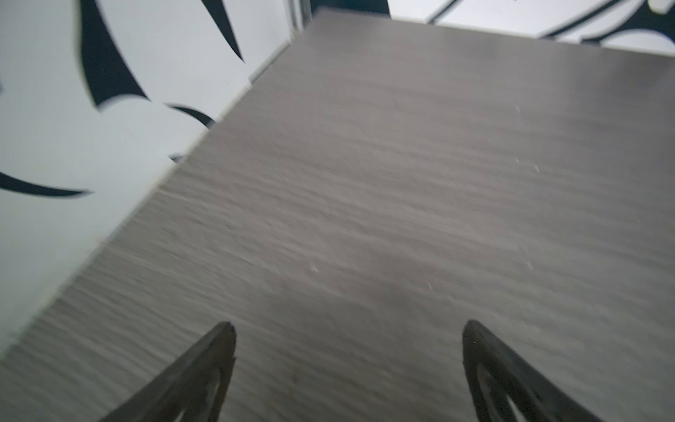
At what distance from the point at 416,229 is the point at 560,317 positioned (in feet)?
0.28

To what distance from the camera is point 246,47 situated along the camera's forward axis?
1.036ft

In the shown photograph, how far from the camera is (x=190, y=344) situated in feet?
0.41

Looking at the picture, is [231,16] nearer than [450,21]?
Yes

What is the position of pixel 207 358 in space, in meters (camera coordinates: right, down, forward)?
(-0.044, 0.047, 0.078)

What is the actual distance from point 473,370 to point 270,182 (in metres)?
0.17

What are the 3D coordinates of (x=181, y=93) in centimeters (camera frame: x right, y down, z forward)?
(-16.9, -11.5, 25.3)

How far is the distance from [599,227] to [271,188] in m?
0.23

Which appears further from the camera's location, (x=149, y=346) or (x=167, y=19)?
(x=167, y=19)

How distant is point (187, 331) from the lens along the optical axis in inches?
5.12

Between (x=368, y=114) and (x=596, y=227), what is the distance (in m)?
0.19

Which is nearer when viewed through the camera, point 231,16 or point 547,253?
point 547,253

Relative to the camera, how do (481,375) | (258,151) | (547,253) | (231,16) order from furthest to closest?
(231,16) > (258,151) > (547,253) > (481,375)

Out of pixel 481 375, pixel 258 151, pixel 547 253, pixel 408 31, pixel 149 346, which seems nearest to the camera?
pixel 481 375

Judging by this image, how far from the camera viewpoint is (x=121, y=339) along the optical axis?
0.13m

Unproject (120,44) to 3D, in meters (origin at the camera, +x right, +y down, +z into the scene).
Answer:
(-0.182, -0.127, 0.196)

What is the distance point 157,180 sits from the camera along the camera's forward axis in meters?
0.24

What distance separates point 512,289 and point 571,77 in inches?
11.07

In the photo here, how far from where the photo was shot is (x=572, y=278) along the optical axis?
0.14 meters

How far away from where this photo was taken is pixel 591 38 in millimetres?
315

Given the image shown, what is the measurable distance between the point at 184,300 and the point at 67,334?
0.06 meters

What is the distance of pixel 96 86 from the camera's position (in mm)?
190

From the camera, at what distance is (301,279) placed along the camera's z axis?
0.14 meters
